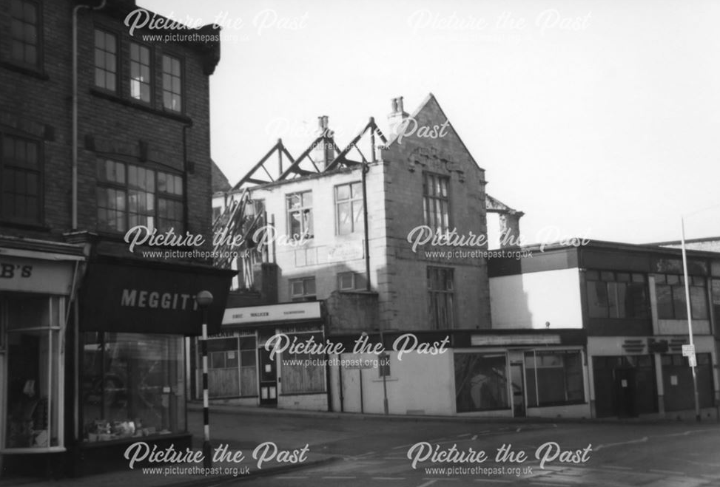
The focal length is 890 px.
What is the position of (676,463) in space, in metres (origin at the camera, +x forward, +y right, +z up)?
(17.90, 6.36, -4.43)

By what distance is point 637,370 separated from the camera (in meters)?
41.7

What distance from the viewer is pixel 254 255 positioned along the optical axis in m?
41.6

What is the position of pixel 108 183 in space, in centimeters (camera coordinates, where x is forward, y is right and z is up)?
(1979, -559, 133)

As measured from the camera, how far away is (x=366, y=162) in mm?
38779

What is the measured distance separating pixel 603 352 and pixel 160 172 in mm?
25636

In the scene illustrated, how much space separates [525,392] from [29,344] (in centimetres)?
2243

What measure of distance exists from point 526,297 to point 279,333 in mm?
12921

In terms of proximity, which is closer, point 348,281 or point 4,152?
point 4,152

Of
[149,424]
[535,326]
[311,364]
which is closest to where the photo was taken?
[149,424]

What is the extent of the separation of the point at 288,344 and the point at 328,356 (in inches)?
65.6

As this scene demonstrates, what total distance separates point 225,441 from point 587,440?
968 cm

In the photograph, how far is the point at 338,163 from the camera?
41933 millimetres

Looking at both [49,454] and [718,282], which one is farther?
[718,282]

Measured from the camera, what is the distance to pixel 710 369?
46.6m

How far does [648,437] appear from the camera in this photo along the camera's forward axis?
25.1m

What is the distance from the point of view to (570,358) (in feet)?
127

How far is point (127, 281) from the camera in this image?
19494mm

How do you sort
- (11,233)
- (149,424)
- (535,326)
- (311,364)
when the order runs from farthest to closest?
(535,326)
(311,364)
(149,424)
(11,233)

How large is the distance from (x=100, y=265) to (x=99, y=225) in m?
1.18

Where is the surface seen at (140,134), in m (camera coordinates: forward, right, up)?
(20.73, -5.10, 2.53)

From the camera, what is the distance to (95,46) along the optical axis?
1999 centimetres

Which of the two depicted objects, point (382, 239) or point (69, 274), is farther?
point (382, 239)
